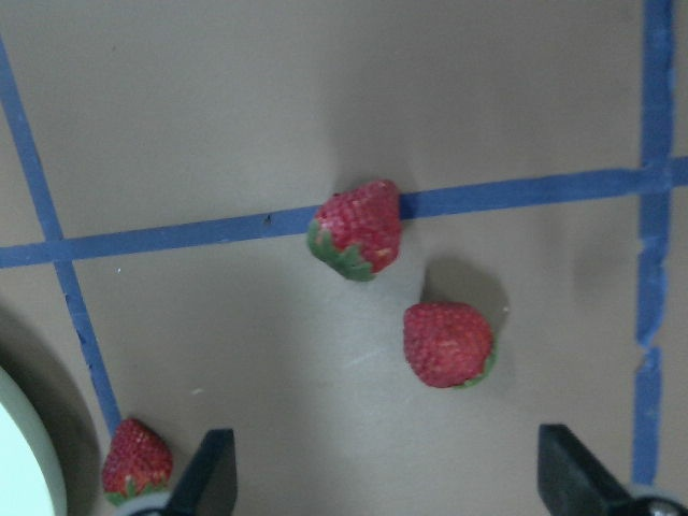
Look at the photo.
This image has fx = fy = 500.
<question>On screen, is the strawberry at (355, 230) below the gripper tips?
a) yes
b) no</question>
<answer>b) no</answer>
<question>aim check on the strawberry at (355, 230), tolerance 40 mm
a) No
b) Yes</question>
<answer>a) No</answer>
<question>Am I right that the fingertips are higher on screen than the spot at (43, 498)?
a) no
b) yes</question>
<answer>b) yes</answer>
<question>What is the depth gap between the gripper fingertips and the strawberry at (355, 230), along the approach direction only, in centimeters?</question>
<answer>0.8 cm</answer>
